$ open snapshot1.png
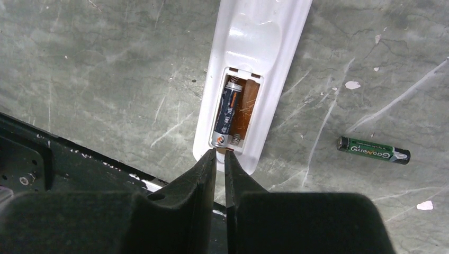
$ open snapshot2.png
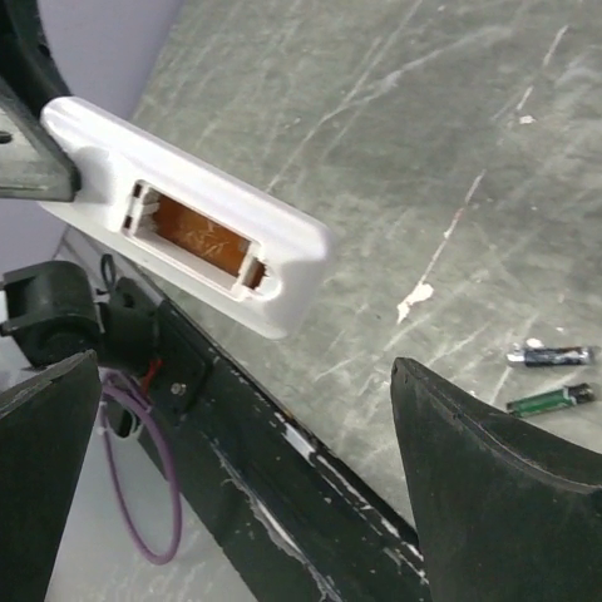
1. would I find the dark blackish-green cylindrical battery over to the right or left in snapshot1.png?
right
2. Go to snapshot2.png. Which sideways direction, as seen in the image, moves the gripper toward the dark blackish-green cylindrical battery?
right
